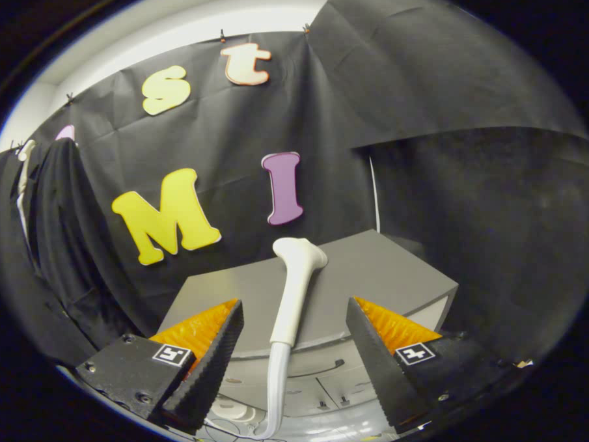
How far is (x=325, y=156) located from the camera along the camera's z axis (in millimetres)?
750

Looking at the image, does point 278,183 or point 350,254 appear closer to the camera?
point 350,254

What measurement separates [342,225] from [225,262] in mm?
494

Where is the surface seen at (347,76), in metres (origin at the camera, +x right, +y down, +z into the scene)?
(0.167, -0.525, 0.492)

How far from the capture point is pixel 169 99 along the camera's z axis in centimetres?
53.0

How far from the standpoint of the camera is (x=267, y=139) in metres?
0.69

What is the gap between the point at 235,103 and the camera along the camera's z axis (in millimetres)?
609

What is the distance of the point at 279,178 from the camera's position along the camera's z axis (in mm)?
753

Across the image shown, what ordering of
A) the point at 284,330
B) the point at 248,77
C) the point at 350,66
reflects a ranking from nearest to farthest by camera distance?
the point at 284,330 < the point at 350,66 < the point at 248,77

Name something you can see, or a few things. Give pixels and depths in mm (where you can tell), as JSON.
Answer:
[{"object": "steamer", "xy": [292, 294], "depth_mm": 293}, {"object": "cabinet", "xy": [383, 275], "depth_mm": 343}, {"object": "dark garment", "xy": [61, 222]}]

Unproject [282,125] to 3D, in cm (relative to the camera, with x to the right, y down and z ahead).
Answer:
(-4.6, -39.4, 68.7)

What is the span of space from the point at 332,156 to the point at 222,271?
58.4 cm

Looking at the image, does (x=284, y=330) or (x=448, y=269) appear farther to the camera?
(x=448, y=269)

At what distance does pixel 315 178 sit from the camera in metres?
0.80

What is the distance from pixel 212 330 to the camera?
9.6 centimetres

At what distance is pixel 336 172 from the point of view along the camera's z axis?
0.76m

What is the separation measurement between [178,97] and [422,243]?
39.64 inches

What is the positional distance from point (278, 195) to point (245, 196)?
0.408ft
